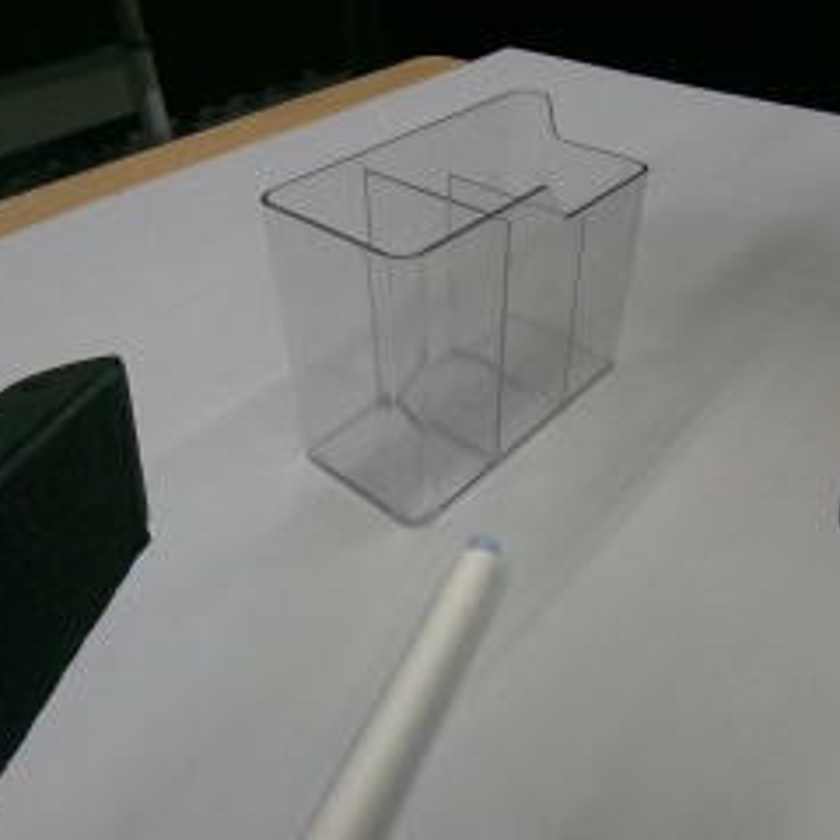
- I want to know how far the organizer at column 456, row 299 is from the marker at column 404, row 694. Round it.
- Just about 11cm.
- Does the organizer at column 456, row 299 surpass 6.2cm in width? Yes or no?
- yes
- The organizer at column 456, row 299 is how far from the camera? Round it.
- That's 21cm.
